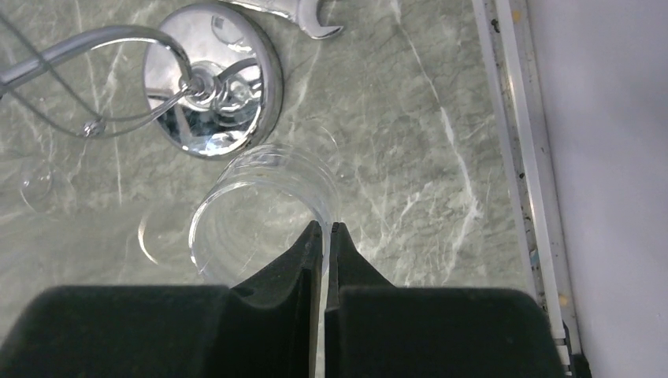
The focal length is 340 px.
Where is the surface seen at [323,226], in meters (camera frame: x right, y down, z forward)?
(-0.007, 0.016, 0.140)

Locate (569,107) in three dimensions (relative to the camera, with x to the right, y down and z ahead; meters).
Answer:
(0.167, -0.058, 0.247)

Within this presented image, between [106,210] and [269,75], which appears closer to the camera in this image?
[269,75]

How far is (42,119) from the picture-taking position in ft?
1.334

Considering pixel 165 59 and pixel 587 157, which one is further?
pixel 165 59

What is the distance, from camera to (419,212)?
317 mm

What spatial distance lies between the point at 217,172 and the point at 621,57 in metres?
0.336

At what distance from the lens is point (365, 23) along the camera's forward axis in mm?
292

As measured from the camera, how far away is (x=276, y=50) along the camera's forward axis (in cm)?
31.6

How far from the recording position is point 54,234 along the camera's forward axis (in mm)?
447

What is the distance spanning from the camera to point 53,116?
1.320ft

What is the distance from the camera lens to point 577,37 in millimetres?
213

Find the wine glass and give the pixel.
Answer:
(251, 213)

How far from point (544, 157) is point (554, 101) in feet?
0.151

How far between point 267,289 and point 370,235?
0.860ft

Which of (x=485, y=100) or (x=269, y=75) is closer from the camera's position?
(x=485, y=100)

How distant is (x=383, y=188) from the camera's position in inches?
12.63

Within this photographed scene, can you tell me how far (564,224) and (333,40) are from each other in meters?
0.256
